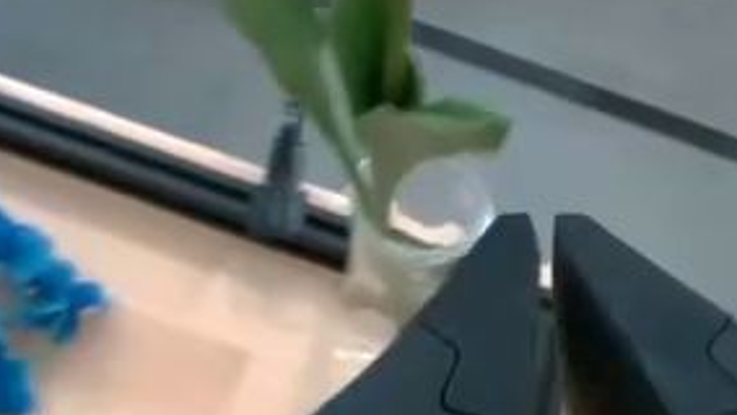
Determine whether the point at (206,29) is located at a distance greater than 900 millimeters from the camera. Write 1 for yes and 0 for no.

1

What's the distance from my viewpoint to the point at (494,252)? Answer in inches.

Approximately 3.6 inches

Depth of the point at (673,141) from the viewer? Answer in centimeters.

Approximately 168.7 centimeters

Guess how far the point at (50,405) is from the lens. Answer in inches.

Approximately 14.9 inches

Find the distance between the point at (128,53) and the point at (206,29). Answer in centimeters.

Approximately 16.2 centimeters

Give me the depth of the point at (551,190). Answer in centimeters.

Approximately 158.1 centimeters

